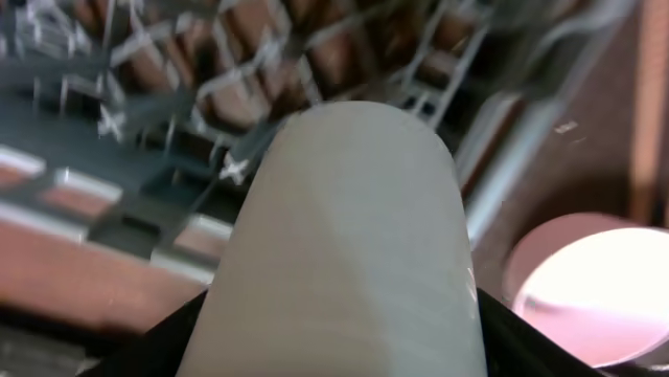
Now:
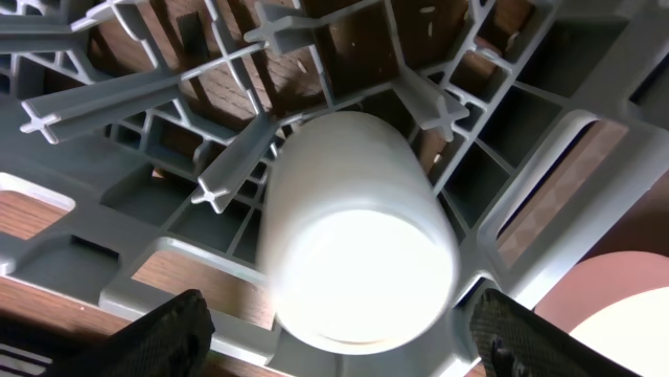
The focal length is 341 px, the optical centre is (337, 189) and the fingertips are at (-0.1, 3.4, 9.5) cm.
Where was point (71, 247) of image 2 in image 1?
[124, 222]
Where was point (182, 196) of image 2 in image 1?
[200, 188]
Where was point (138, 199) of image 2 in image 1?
[164, 194]
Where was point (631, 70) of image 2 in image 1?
[530, 60]
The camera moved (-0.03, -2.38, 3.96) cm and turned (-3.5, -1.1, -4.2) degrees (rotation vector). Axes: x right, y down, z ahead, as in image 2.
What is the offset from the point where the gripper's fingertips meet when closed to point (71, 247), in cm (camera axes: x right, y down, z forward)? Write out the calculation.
In image 1: (124, 222)
Lens distortion: small
Without the rotation = (124, 222) rotated by (3.5, 1.1, 4.2) degrees = (132, 186)
Parallax in x = 132 - 71 = 61 px
Pixels from centre = 132 - 337 = -205 px
Depth = (focal length * move right - pixels from centre * move ahead) / parallax = (341 * (-0.03) - (-205) * 3.96) / 61 = (-10.23 - (-811.8)) / 61 = 801.57 / 61 = 13.1 cm
Right of the camera ≈ -10.4 cm
Down from the camera ≈ 2.3 cm
Offset = (right, down, depth) - fingertips = (-10.4, 2.3, 13.1) - (-0.1, 3.4, 9.5) = (-10.3, -1.1, 3.6) cm
Between the fingers? no
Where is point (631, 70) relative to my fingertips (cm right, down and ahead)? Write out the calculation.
In image 1: (530, 60)
Lens distortion: small
Without the rotation = (530, 60) rotated by (3.5, 1.1, 4.2) degrees = (554, 49)
Parallax in x = 554 - 631 = -77 px
Pixels from centre = 554 - 337 = 217 px
Depth = (focal length * move right - pixels from centre * move ahead) / parallax = (341 * (-0.03) - 217 * 3.96) / (-77) = (-10.23 - 859.32) / (-77) = -869.55 / (-77) = 11.3 cm
Right of the camera ≈ 9.9 cm
Down from the camera ≈ -4.0 cm
Offset = (right, down, depth) - fingertips = (9.9, -4.0, 11.3) - (-0.1, 3.4, 9.5) = (10.0, -7.4, 1.8) cm
Between the fingers? no
